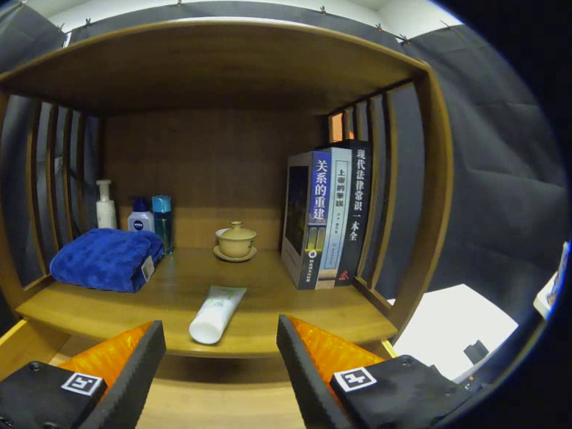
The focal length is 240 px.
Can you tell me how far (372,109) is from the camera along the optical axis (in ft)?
1.353

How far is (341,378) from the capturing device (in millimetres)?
72

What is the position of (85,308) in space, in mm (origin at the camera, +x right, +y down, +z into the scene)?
(-284, 162, 235)

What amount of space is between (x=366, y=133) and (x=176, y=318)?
499 mm

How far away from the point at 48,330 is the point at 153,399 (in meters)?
0.234

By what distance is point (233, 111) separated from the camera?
0.545 metres

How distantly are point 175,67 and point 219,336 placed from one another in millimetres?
455

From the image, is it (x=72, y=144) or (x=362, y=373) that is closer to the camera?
(x=362, y=373)

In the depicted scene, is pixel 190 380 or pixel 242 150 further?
pixel 242 150

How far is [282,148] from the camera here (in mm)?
587

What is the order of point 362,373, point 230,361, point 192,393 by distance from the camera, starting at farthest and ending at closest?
point 230,361 > point 192,393 > point 362,373

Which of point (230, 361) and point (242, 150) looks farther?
point (242, 150)

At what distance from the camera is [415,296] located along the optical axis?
0.931 ft

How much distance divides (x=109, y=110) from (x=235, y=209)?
44.0cm

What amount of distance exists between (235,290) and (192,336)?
13.7 cm

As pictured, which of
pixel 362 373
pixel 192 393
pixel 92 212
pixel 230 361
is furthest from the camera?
pixel 92 212

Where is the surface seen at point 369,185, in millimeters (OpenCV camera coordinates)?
(153, -59, 413)

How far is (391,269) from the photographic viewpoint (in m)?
0.429

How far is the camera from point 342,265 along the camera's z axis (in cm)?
42.2

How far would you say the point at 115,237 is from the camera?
397 millimetres

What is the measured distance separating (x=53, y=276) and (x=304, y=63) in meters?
0.606

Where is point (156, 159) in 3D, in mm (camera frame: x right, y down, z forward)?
(-313, -166, 521)

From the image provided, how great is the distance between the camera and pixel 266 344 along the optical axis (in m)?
0.254
